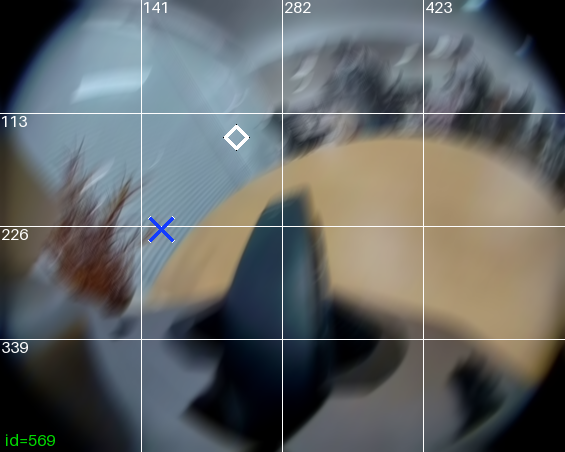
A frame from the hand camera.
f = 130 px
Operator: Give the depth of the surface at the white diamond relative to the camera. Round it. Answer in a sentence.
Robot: From the lens, the surface at the white diamond is about 0.99 m away.
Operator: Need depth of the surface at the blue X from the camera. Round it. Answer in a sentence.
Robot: The camera is separated from the surface at the blue X by 0.42 m.
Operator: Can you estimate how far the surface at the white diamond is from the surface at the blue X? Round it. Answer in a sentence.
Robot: A straight line from the surface at the blue X to the surface at the white diamond would be 0.97 m long.
